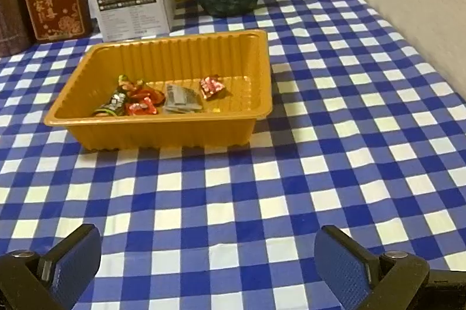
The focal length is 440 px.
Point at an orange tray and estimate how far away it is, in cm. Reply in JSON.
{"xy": [236, 56], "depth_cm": 64.4}
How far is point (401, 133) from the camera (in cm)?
50.8
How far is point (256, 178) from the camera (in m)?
0.481
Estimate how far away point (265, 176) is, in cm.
48.2
